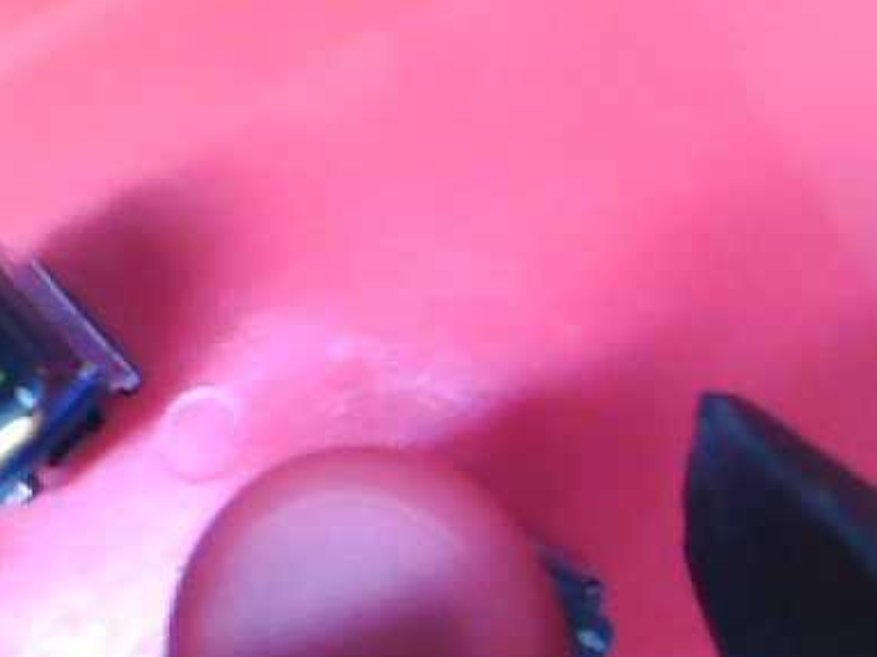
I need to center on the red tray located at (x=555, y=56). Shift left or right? The red tray located at (x=555, y=56)? right.
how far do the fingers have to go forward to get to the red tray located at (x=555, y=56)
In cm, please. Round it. Close to 9cm.
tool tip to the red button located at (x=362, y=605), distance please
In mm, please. 16mm away.
